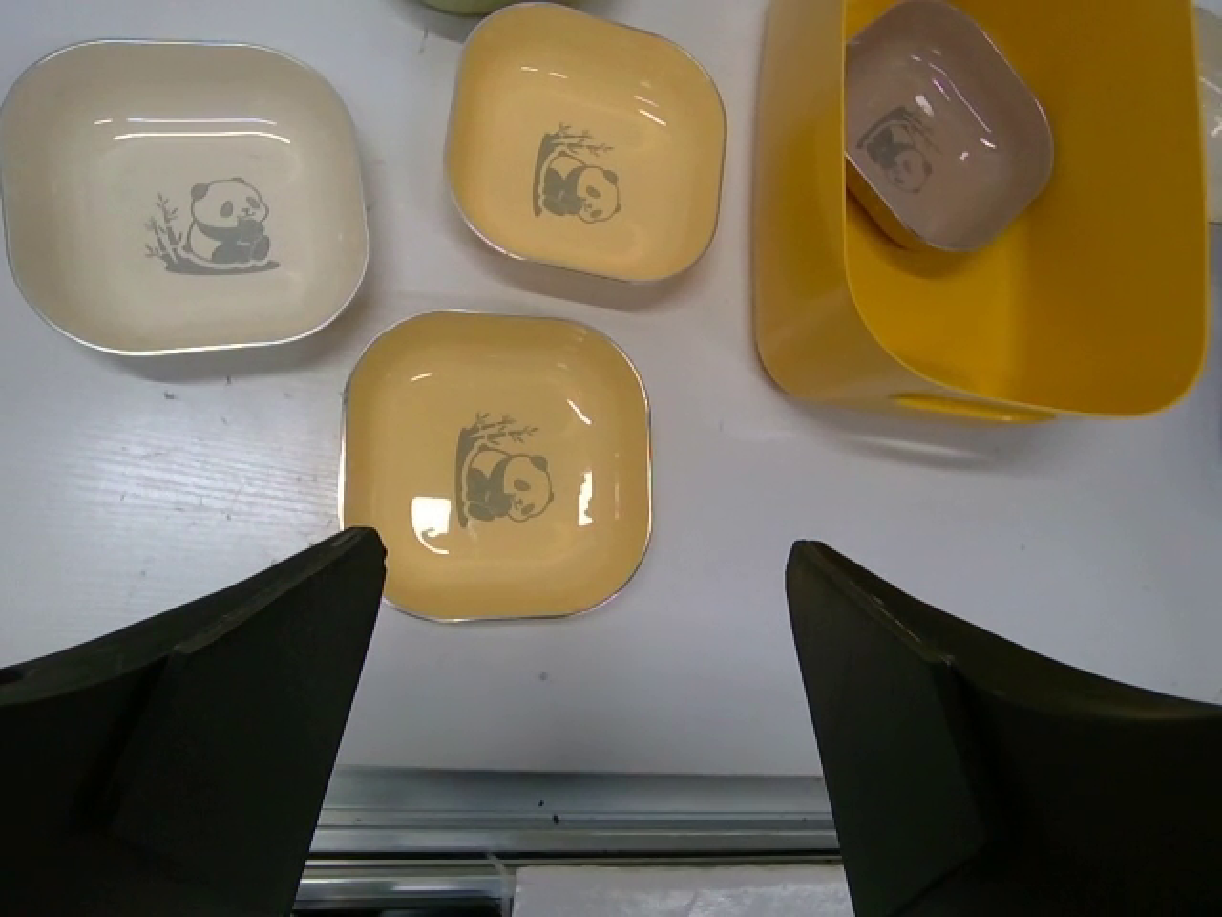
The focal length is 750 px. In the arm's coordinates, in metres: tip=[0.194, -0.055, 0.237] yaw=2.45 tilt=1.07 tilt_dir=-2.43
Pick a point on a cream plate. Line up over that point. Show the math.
Cream plate: at (184, 201)
Going straight down, the gripper lands at: (468, 572)
Offset right in the image ≈ -0.141 m
Offset up in the image ≈ 0.174 m
Image right, in the arm's axes = (cos(yaw), sin(yaw)) = (cos(2.45), sin(2.45)) = (-0.770, 0.638)
Image up, in the arm's axes = (-sin(yaw), cos(yaw)) = (-0.638, -0.770)
Move = offset right × image right + offset up × image up = -0.141 × (-0.770, 0.638) + 0.174 × (-0.638, -0.770) = (-0.002, -0.224) m
Goal = tip + move = (0.194, -0.055) + (-0.002, -0.224) = (0.192, -0.279) m
Length of the move = √((-0.002)² + (-0.224)²) = 0.224 m
Lined up before moving (within 0.02 m)? 0.224 ≥ 0.02, so no
